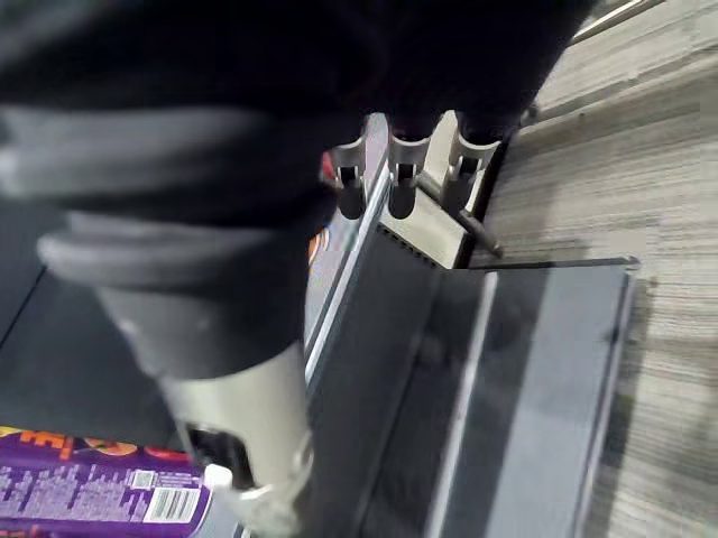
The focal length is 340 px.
- Which of the two, point [518, 479] or point [627, 96], is further from the camera? Use a full sentence.
- For point [518, 479] versus point [627, 96], the deeper object is point [627, 96].
- Which of the two, point [552, 204] or point [265, 334], is further from the camera? Use a full sentence.
- For point [552, 204] versus point [265, 334], the deeper object is point [552, 204].
- Which of the two, point [444, 409] or point [551, 400], is further from the camera? Use a full sentence.
- For point [444, 409] versus point [551, 400], the deeper object is point [444, 409].
- Please report the distance between the lens and point [627, 393]. Roughly is fine. Use a full sentence.
- Looking through the camera, point [627, 393] is about 522 mm away.
- What's the 3D distance point [552, 204] to point [551, 400]? Roughly is fine. Use a full sentence.
- The distance separating point [552, 204] and point [551, 400] is roughly 500 mm.
- In the actual world, point [627, 96] is how far from point [627, 393]? Roughly is fine. Use a full sentence.
- The distance of point [627, 96] from point [627, 393] is about 683 mm.
